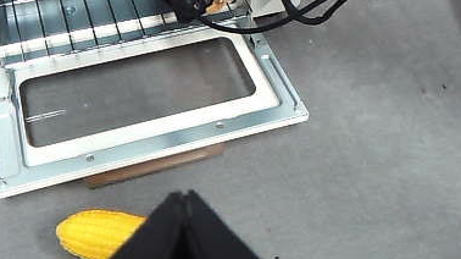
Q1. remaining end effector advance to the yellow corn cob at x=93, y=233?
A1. around 10.9 inches

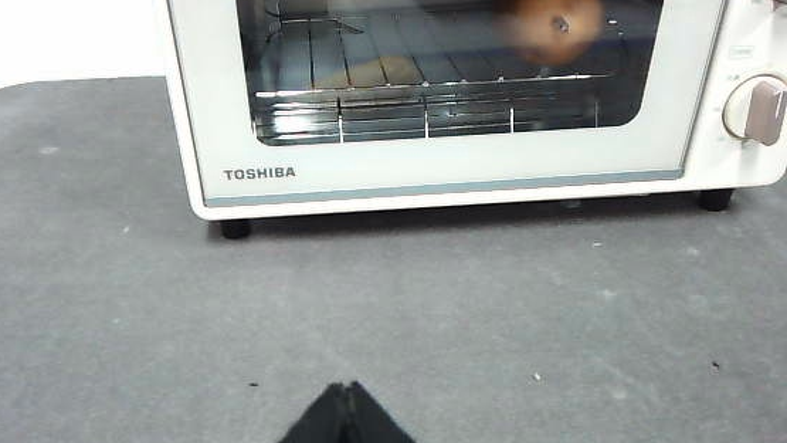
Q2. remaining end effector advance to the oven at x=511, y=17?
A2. around 10.3 inches

